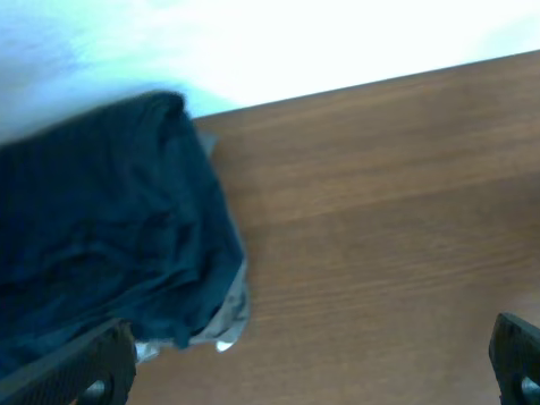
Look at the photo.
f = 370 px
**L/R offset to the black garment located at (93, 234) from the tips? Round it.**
left 0.21 metres

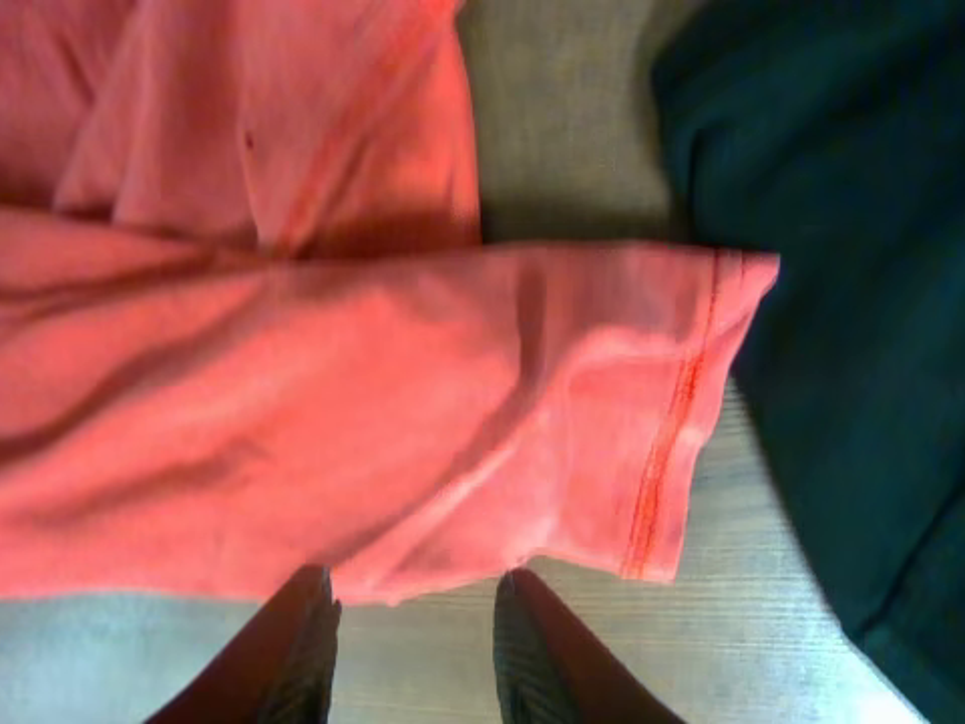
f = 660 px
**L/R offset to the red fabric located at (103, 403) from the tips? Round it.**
left 0.11 metres

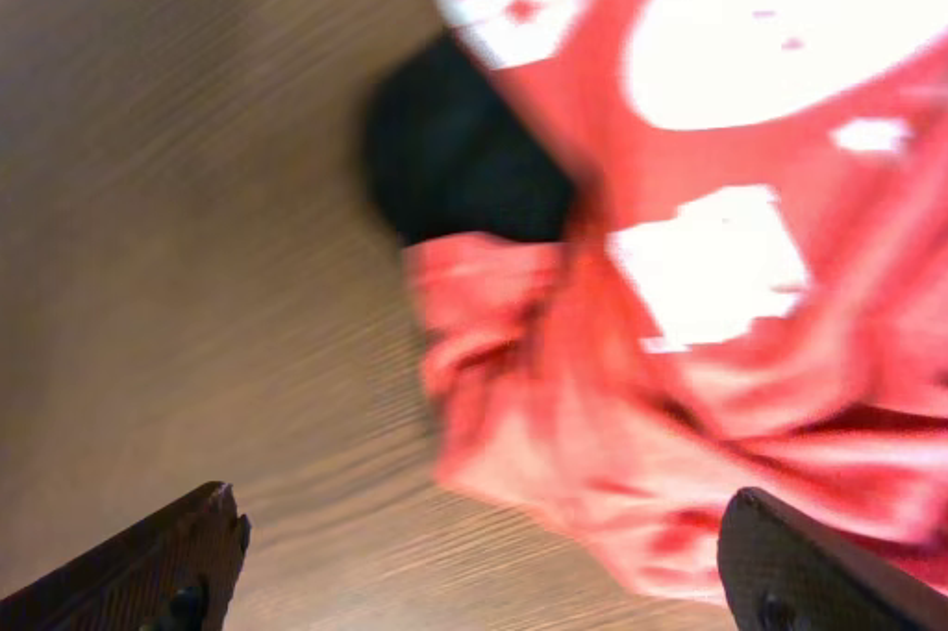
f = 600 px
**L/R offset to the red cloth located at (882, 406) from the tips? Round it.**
right 0.12 metres

